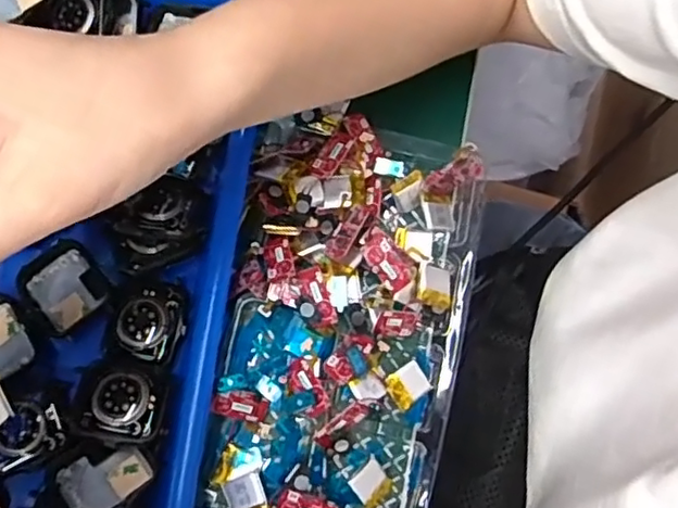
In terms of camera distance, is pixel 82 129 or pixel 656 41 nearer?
pixel 82 129

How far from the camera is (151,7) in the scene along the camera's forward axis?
1.138 feet

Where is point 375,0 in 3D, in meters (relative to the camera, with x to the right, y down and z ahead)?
(0.015, -0.102, 0.266)

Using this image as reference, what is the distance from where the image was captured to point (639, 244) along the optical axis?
313mm

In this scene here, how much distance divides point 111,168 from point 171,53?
0.139 feet

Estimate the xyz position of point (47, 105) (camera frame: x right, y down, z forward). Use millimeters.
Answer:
(-80, -41, 181)

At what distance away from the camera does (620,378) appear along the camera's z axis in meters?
0.309

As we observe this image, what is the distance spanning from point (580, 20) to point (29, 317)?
0.286 m

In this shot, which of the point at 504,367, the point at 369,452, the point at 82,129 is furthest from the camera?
the point at 504,367

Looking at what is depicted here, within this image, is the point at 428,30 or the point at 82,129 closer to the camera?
the point at 82,129

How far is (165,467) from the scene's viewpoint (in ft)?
0.979

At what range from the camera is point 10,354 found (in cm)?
30.9

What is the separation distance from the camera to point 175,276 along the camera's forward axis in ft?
1.064

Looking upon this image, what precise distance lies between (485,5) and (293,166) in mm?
120

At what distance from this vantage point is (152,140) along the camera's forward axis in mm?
197

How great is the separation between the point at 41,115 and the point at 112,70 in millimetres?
24

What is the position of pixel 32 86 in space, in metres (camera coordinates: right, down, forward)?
(-0.084, -0.046, 0.180)

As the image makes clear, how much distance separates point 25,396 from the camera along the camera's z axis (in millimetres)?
302

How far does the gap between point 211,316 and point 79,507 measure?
0.101m

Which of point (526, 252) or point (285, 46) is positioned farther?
point (526, 252)

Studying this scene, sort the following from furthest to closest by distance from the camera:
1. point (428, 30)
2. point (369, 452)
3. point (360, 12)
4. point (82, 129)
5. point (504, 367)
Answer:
point (504, 367)
point (369, 452)
point (428, 30)
point (360, 12)
point (82, 129)

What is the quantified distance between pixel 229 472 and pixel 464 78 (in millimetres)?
239

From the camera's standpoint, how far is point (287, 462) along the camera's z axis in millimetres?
323
